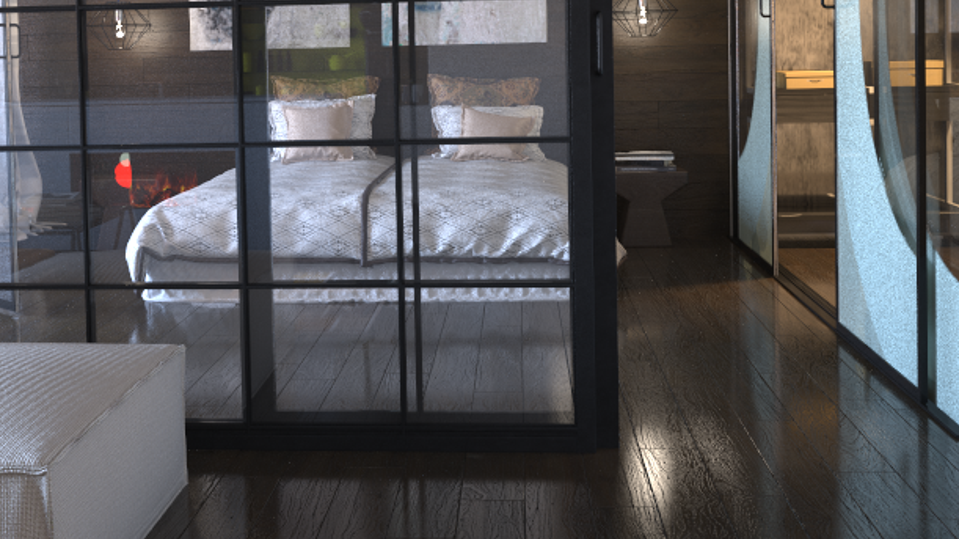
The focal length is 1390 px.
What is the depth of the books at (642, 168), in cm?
750.6
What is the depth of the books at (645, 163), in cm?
750.2
